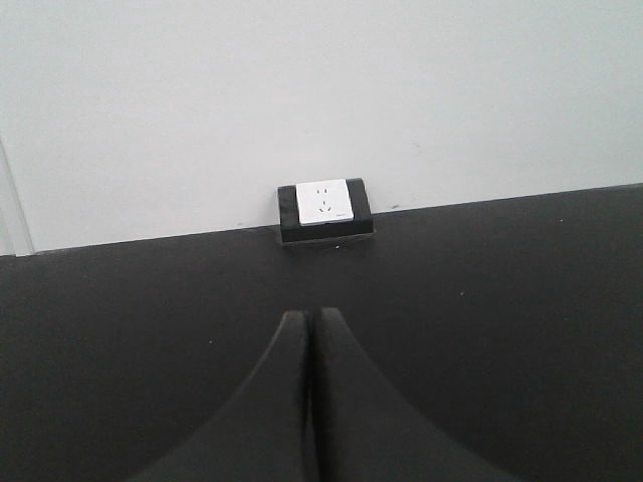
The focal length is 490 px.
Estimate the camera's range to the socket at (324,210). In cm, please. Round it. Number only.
78
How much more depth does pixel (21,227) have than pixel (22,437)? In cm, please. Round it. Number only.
39
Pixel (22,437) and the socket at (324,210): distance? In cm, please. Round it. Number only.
49
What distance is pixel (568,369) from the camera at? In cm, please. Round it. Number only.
44
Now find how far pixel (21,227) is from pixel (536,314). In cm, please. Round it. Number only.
77
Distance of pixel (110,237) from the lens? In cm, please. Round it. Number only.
84
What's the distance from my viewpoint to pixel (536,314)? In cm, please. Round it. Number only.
53
